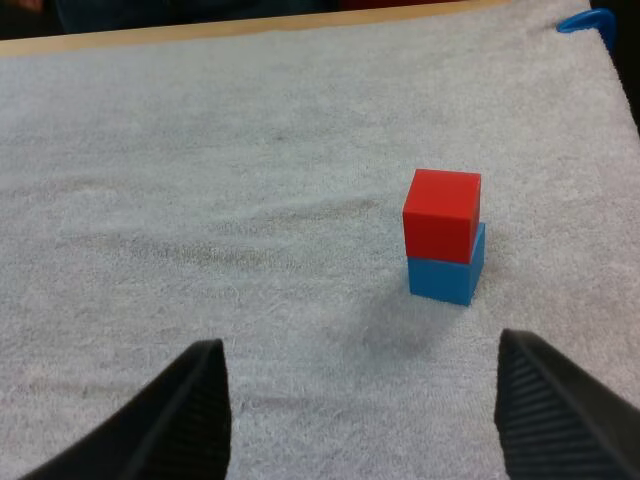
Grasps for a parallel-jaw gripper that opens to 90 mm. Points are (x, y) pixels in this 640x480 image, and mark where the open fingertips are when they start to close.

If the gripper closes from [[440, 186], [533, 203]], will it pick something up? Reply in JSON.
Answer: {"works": false, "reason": "slips"}

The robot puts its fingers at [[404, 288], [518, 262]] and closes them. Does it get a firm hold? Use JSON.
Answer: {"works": false, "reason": "slips"}

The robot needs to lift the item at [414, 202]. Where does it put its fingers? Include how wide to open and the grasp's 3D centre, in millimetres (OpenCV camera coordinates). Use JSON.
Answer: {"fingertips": [[394, 222], [494, 235]], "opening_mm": 61, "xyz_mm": [72, -13, 378]}

